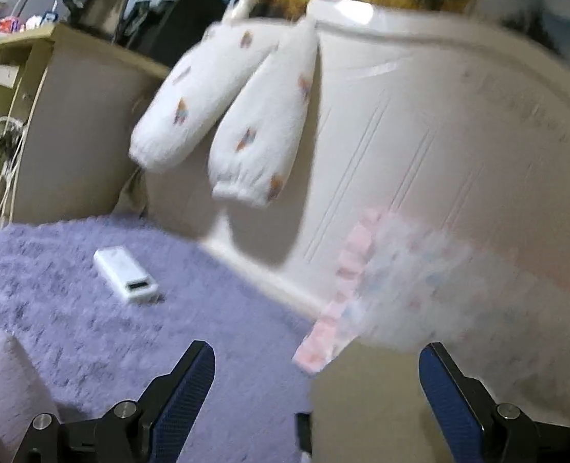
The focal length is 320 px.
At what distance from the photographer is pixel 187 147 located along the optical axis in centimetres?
59.1

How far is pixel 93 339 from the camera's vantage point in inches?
13.02

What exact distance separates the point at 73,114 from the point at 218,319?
526mm

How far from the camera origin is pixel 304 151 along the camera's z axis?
0.639 meters

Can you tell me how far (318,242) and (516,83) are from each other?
1.803ft

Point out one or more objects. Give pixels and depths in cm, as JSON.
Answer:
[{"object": "cream headboard", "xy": [440, 132], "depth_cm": 54.1}, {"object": "white power bank", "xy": [126, 274], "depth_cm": 46.6}]

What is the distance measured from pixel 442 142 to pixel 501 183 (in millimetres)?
142

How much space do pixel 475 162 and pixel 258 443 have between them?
593mm

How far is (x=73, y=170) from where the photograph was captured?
59.6cm

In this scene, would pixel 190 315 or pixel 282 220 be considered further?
pixel 282 220

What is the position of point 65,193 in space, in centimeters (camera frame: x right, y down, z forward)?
(-50.6, -9.9, 59.8)

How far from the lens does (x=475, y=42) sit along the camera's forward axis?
489 mm

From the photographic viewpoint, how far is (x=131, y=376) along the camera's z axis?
312mm

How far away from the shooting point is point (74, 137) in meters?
0.559

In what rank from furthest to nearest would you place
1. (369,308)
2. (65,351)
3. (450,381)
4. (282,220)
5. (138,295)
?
(282,220) > (369,308) > (138,295) > (65,351) > (450,381)

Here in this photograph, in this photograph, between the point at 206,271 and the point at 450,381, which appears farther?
the point at 206,271

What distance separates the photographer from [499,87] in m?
0.486

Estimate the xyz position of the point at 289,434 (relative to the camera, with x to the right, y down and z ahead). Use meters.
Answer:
(0.000, 0.243, 0.325)
